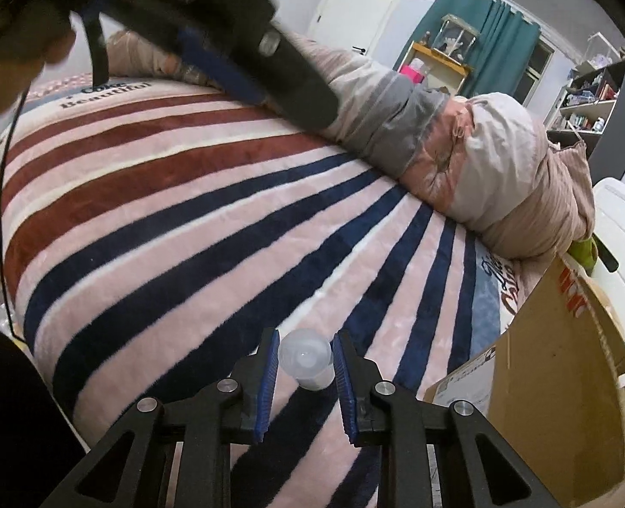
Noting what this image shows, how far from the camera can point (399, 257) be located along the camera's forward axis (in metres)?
0.364

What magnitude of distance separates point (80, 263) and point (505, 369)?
33.4 centimetres

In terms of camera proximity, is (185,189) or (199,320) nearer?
(199,320)

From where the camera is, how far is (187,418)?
0.197ft

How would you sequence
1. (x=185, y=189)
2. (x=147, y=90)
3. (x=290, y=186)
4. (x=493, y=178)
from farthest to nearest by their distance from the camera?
1. (x=147, y=90)
2. (x=493, y=178)
3. (x=290, y=186)
4. (x=185, y=189)

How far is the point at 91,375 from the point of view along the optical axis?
0.393ft

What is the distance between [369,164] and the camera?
605 millimetres

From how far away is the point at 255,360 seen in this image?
9.1cm

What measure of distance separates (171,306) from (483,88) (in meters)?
3.079

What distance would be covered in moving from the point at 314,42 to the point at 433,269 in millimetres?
621

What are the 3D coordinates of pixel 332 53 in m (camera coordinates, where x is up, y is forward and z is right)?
(0.481, 0.500, 0.052)

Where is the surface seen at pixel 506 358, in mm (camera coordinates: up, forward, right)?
(-66, 131, 129)

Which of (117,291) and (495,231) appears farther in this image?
(495,231)

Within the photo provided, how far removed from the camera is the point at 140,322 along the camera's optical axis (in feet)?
0.536

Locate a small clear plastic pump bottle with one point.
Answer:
[308,359]

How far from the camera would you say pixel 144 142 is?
1.074 feet

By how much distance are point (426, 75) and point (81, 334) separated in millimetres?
3070

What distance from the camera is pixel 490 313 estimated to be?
0.364 m
